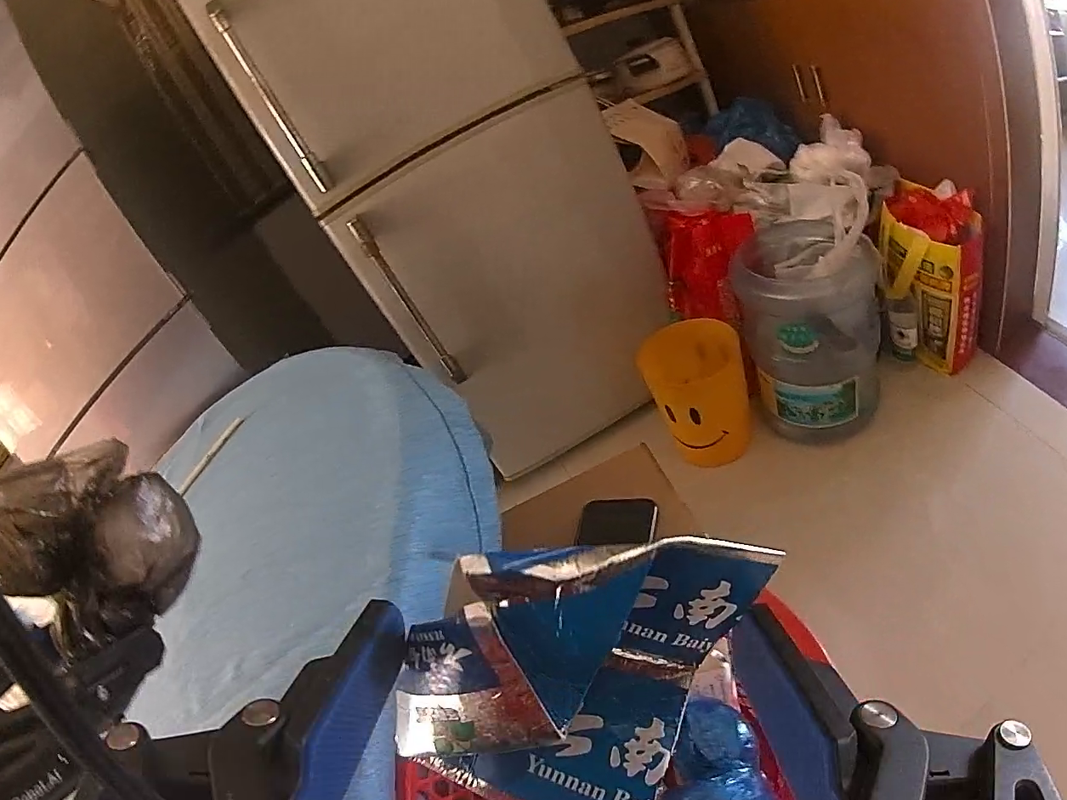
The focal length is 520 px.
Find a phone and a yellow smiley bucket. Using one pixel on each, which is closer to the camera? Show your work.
Phone: pixel (616, 521), depth ≈ 46.1 cm
Yellow smiley bucket: pixel (697, 393), depth ≈ 86.0 cm
Compare the depths: 46.1 < 86.0
Answer: phone
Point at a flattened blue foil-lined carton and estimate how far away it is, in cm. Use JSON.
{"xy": [621, 767], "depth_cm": 10.9}
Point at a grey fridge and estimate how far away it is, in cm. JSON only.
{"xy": [426, 163], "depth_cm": 69.6}
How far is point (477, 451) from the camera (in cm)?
39.2
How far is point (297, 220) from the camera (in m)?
1.194
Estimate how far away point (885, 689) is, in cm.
58.9
